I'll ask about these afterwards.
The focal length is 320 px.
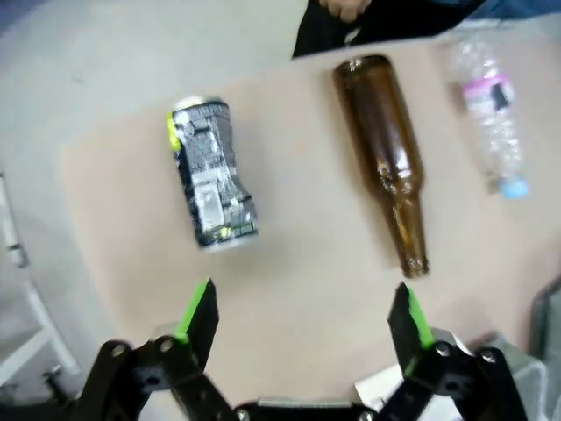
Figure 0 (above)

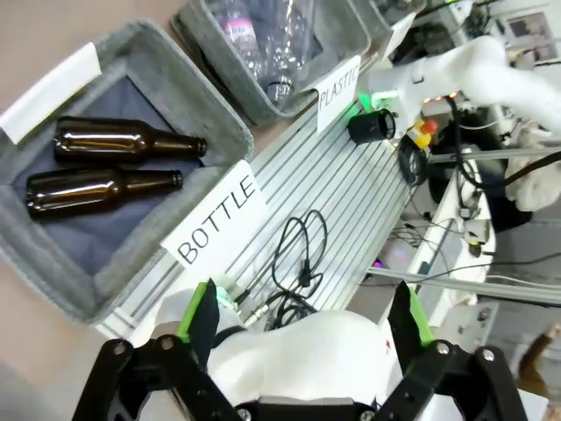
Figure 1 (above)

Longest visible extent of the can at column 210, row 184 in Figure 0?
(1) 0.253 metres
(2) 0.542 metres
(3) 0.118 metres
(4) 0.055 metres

3

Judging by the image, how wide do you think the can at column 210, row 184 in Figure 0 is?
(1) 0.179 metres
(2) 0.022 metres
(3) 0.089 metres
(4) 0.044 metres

4

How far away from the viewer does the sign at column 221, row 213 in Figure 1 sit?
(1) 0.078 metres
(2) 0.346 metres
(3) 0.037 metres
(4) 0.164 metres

2

